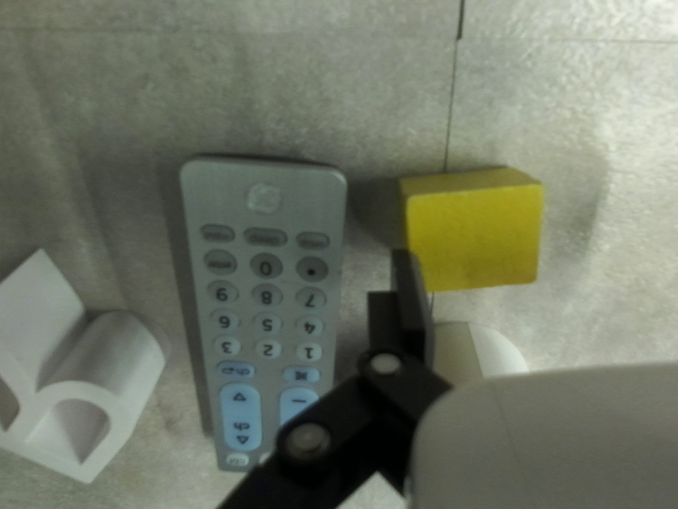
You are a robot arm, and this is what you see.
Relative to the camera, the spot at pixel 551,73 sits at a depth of 15.7 centimeters.
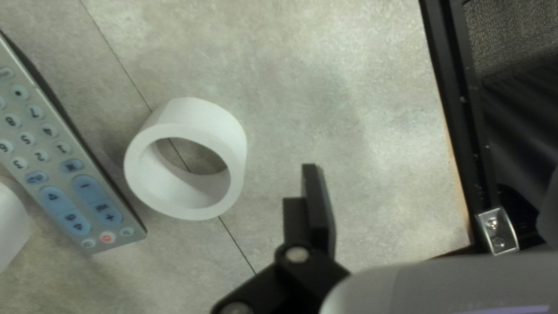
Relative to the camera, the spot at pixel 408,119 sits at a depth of 25.5 centimeters.
